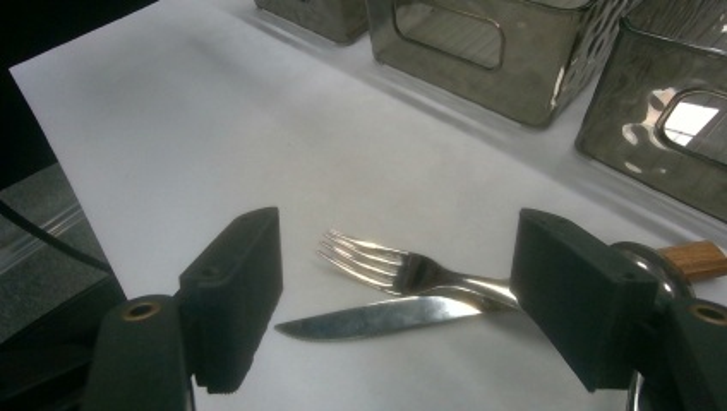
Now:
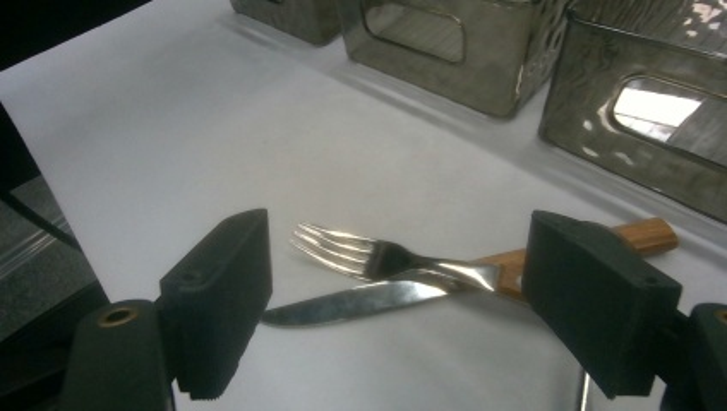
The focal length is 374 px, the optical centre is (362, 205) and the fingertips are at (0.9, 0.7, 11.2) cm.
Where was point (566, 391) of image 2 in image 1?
out of view
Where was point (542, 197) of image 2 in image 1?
[579, 213]
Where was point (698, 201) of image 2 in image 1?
out of view
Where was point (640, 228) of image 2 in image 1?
[688, 252]
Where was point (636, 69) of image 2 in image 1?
[695, 83]
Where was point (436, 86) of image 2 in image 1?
[467, 91]
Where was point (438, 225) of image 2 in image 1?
[469, 238]
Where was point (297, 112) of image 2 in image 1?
[321, 113]
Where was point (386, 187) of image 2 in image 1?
[415, 196]
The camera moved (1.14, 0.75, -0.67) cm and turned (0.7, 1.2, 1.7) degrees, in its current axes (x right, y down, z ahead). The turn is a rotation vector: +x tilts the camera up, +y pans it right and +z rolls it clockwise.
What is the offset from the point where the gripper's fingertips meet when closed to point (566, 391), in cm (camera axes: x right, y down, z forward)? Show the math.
In image 1: out of view, so can't triangulate
Estimated depth ~ 15.0 cm
Right of the camera ~ 8.3 cm
Down from the camera ~ 7.6 cm
From the fingertips = (right, down, depth) - fingertips = (8.3, 7.6, 15.0) - (0.9, 0.7, 11.2) = (7.4, 6.9, 3.8) cm
If I closed now, would that point be between the fingertips? no
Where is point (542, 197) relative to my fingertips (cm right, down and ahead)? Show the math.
In image 1: (579, 213)
Lens distortion: small
With the camera's turn undone = (579, 213) rotated by (-0.7, -1.2, -1.7) degrees = (569, 211)
Disparity in x = 569 - 542 = 27 px
Pixels from centre = 569 - 362 = 207 px
Depth = (focal length * move right - pixels from centre * move ahead) / disparity = (374 * 1.14 - 207 * (-0.67)) / 27 = (426.36 - (-138.69)) / 27 = 565.05 / 27 = 20.9 cm
Right of the camera = (x - centre x) * depth / focal length = (542 - 362) * 20.9 / 374 = 10.1 cm
Down from the camera = (y - centre y) * depth / focal length = (197 - 205) * 20.9 / 374 = -0.4 cm
From the fingertips = (right, down, depth) - fingertips = (10.1, -0.4, 20.9) - (0.9, 0.7, 11.2) = (9.2, -1.1, 9.7) cm
If I closed now, would that point be between the fingertips? no
